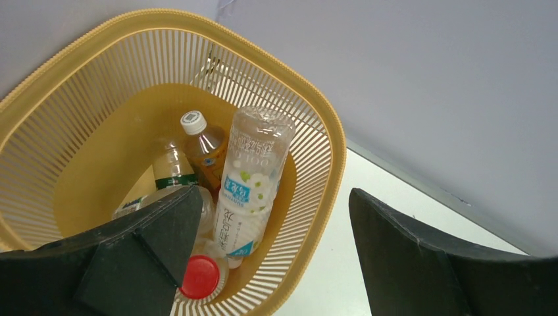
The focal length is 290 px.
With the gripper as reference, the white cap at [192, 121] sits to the left.
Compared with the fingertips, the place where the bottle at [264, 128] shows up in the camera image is higher.
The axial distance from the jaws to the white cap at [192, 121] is 8 inches.
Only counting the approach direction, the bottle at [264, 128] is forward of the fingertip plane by 4 inches.
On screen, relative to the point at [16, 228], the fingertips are higher.
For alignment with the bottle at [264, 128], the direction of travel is left.
